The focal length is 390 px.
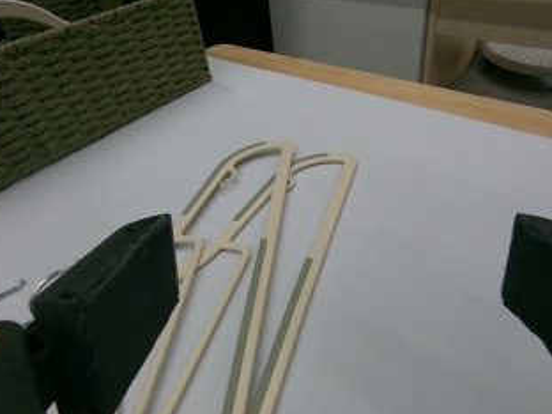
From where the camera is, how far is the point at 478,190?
12.28 inches

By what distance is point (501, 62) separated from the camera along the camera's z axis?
1606mm

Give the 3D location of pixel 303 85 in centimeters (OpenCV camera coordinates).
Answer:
(3.7, -15.9, 50.4)

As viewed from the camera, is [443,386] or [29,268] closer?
[443,386]

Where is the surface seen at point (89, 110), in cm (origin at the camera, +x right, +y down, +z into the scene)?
(-20.7, -10.8, 44.5)

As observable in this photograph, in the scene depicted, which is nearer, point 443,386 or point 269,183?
point 443,386

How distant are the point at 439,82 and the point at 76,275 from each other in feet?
5.761

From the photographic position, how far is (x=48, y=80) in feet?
1.328

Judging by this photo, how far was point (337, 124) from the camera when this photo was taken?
0.420 m

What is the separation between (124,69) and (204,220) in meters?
0.238

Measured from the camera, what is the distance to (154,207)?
0.356 metres

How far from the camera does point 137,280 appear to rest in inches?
3.07

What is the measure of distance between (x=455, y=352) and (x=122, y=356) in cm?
20.2

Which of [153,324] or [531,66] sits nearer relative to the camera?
[153,324]

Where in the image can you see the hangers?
(268,260)

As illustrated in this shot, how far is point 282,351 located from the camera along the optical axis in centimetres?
23.2

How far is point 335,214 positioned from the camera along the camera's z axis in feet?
1.023

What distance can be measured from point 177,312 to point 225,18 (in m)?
1.316
